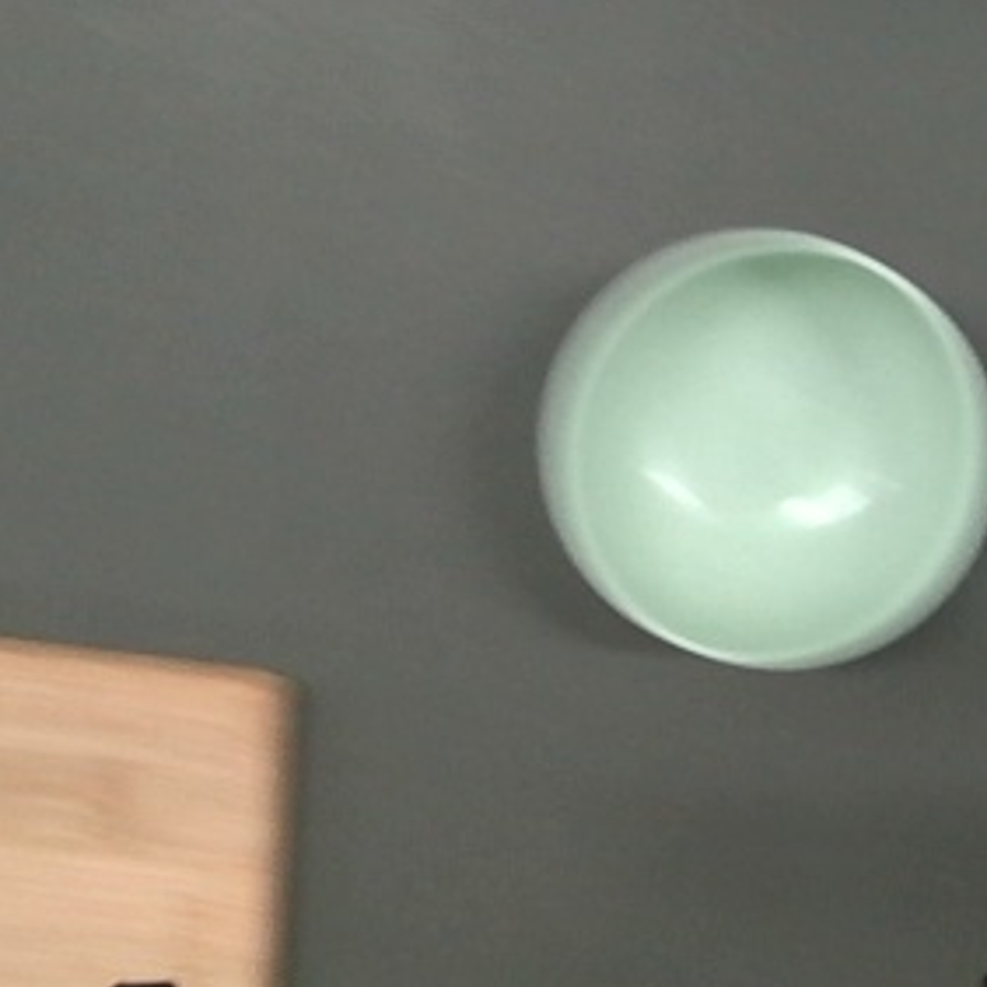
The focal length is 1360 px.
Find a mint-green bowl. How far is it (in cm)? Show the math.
Location: (768, 442)
Endpoints: (672, 645), (866, 256)
Apparent size = √((866 - 672)² + (645 - 256)²) = 435 px
Actual size ≈ 13.6 cm
Distance = focal length · actual size / apparent size = 1360 · 13.6 / 435 = 42.5 cm
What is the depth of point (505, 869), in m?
0.510
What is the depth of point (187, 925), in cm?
50.3
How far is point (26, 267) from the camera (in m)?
0.471
